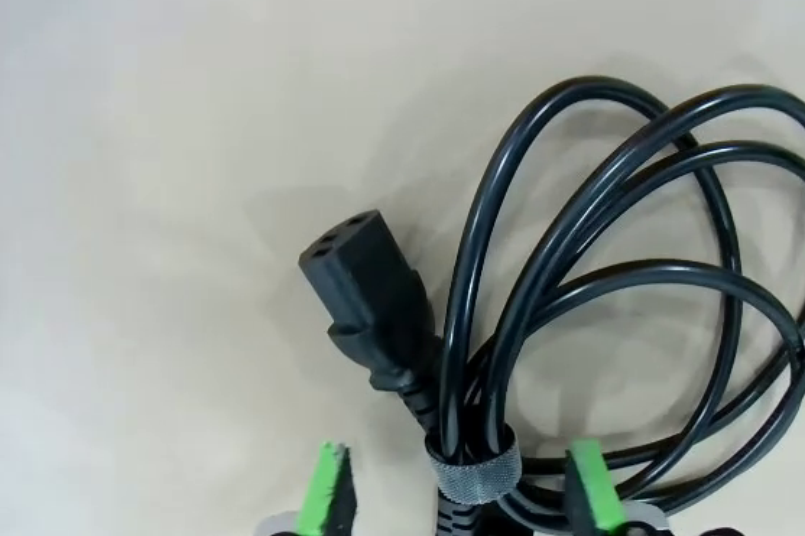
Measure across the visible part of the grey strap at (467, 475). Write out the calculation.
Physical span ≈ 2.2 cm
Endpoints: (437, 478), (520, 470)
Span in pixels = √((520 − 437)² + (478 − 470)²) = 83 px
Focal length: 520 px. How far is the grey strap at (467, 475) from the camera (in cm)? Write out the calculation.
Distance from the camera = focal length × physical span / span in pixels = 520 × 2.2 / 83 = 13.8 cm
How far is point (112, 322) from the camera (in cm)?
13.4
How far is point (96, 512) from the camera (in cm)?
16.4
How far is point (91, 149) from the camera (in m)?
0.113
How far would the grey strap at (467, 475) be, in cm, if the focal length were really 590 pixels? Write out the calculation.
Distance from the camera = focal length × physical span / span in pixels = 590 × 2.2 / 83 = 15.6 cm
